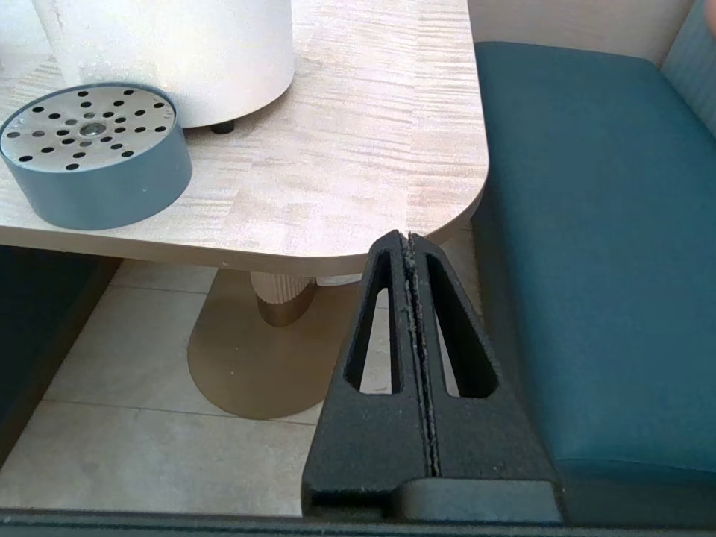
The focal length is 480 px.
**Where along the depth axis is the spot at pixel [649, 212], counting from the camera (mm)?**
809

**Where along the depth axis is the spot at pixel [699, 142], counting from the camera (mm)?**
964

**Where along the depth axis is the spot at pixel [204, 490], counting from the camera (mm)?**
876

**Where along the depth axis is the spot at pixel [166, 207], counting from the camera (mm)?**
353

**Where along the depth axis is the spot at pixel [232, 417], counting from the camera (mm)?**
969

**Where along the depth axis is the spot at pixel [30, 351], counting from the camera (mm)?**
913

